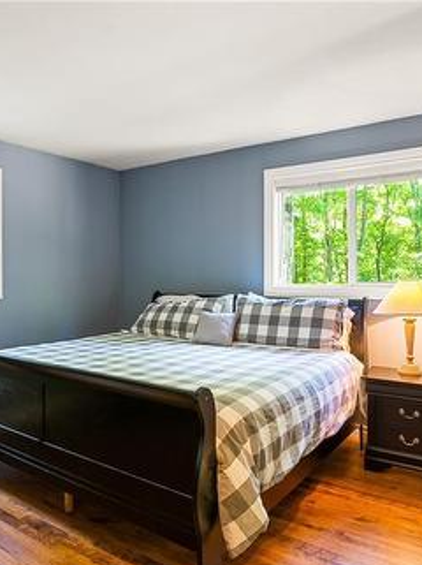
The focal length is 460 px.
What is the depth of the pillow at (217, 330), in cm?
343.6
